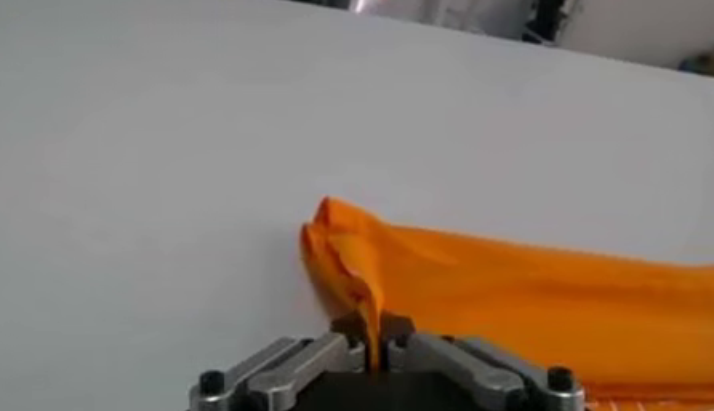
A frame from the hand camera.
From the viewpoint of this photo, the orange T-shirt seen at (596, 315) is 28.5 centimetres away.
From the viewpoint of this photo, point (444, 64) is 51.0 centimetres away.
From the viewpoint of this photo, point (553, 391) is 15.9 centimetres away.
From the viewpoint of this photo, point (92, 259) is 23.2 centimetres away.
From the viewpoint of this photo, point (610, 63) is 64.6 centimetres away.
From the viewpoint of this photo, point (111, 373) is 19.4 centimetres away.
